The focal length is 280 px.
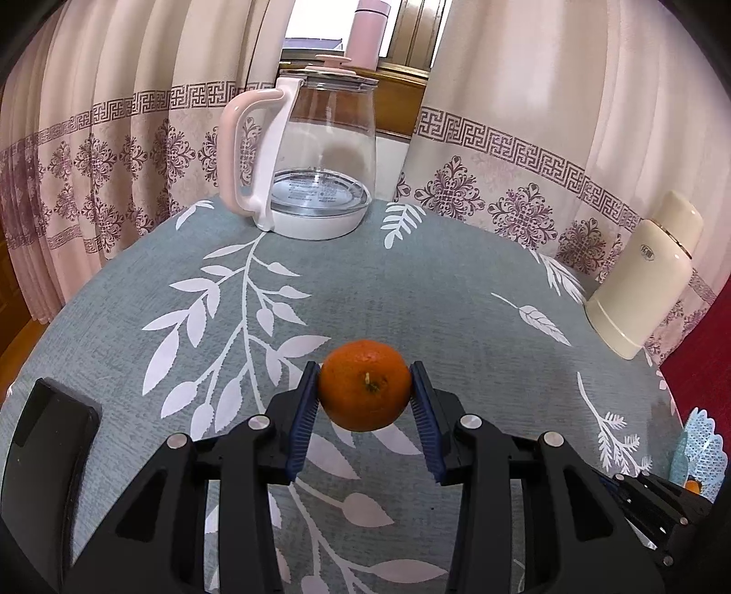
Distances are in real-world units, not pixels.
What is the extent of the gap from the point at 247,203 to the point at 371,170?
0.525 feet

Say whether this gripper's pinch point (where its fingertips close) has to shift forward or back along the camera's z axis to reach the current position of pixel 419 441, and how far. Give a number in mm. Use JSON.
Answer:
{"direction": "forward", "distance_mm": 25}

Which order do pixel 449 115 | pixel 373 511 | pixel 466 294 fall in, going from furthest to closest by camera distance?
pixel 449 115
pixel 466 294
pixel 373 511

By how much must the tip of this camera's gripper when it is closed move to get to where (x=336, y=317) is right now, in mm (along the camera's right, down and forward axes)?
(-20, -21, 89)

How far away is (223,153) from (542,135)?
483 mm

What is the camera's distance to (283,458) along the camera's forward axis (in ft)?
0.219

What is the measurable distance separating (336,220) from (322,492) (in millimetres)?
260

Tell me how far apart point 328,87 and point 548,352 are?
0.343 m

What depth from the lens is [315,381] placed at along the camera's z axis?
110mm

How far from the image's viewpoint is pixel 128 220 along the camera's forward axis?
50.9 centimetres

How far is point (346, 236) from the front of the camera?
32.3 cm

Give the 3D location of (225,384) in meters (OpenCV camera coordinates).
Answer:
(-0.085, 0.053, 0.154)

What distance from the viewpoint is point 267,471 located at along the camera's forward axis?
6.4 centimetres

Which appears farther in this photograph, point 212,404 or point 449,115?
point 449,115

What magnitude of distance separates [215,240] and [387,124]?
358 millimetres

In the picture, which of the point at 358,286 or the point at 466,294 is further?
the point at 466,294

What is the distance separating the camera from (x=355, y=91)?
231 mm

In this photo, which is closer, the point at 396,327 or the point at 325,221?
the point at 396,327

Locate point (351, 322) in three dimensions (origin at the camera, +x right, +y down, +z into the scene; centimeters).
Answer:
(-0.9, 1.8, 21.8)

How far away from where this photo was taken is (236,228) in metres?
0.292

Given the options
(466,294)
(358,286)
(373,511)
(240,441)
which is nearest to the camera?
(240,441)

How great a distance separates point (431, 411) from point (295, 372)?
0.112 m

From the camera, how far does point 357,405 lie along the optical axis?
0.329ft

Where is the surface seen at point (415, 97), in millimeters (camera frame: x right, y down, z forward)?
(91, -346, 385)

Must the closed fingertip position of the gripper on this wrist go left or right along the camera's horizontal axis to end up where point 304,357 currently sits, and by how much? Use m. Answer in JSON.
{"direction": "left", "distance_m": 0.039}

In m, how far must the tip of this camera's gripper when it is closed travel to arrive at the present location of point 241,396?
0.080

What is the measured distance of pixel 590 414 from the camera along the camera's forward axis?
18.4 cm
